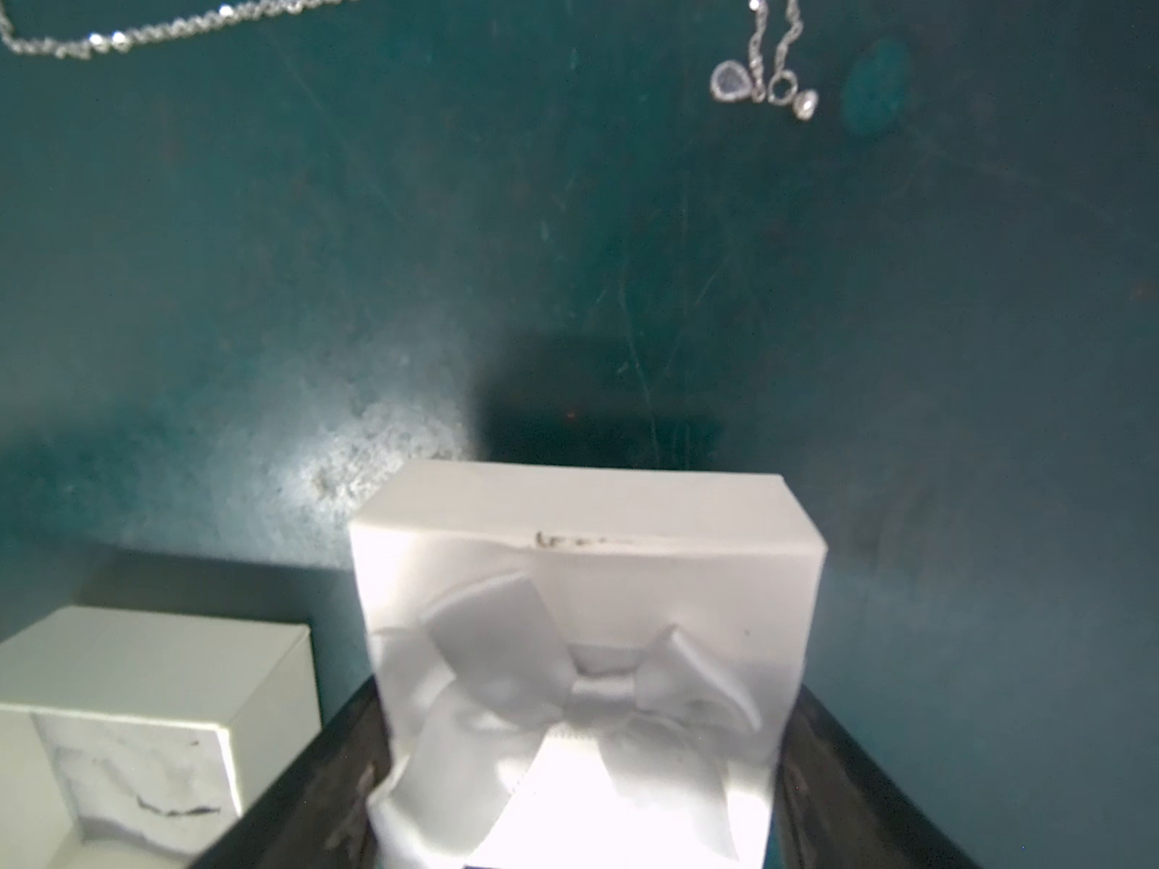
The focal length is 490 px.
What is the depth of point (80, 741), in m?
0.134
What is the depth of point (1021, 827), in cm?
13.5
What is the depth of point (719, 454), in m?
0.113
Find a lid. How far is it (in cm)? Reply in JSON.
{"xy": [576, 601], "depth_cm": 7.1}
